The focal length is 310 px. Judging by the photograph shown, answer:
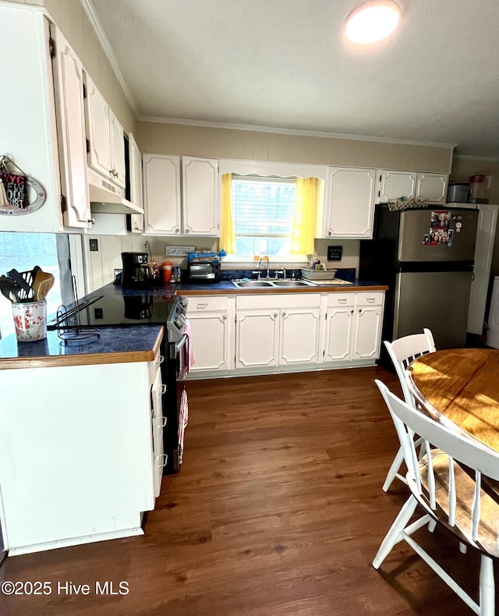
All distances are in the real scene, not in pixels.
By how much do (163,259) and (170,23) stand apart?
2.01 metres

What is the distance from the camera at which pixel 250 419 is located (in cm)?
241

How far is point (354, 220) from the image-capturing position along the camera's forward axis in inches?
137

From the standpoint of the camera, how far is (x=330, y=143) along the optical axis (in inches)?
134

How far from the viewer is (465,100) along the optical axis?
253 centimetres

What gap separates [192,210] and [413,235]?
7.26 ft

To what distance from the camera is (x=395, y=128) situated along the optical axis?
314cm

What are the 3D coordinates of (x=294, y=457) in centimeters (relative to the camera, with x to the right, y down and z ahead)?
(28, 94, 199)

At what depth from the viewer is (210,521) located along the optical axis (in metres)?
1.52

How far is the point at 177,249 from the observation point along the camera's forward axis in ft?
11.0

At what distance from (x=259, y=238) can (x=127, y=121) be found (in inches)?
66.6

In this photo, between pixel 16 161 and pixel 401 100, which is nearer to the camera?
pixel 16 161

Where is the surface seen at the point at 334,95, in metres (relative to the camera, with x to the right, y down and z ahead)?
(0.68, -1.68, 2.49)

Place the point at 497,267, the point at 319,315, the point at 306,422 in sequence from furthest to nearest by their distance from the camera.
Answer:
the point at 497,267
the point at 319,315
the point at 306,422

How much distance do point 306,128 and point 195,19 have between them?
1.81m

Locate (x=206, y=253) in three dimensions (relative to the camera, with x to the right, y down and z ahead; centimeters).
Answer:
(-45, -58, 329)

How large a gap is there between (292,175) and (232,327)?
68.5 inches

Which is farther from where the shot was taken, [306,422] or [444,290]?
[444,290]

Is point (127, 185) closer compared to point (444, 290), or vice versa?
point (127, 185)

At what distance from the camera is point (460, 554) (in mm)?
1377

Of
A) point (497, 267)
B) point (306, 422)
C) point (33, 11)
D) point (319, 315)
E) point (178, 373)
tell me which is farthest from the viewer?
point (497, 267)

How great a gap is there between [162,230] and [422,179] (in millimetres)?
2939

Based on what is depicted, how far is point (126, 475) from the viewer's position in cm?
137
